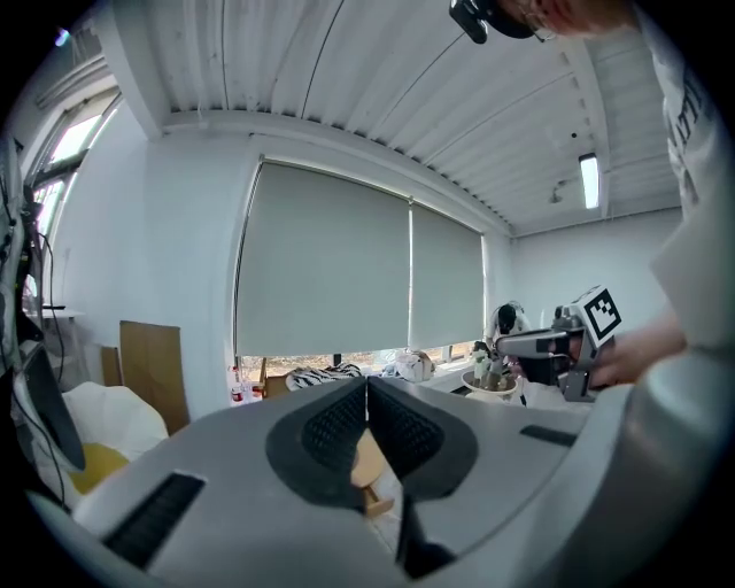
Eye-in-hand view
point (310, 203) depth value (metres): 1.50
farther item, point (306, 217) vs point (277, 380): point (306, 217)
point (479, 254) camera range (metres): 2.63
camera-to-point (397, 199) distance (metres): 1.93
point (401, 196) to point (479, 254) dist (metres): 1.74
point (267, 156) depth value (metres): 1.27
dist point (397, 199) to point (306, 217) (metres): 1.13
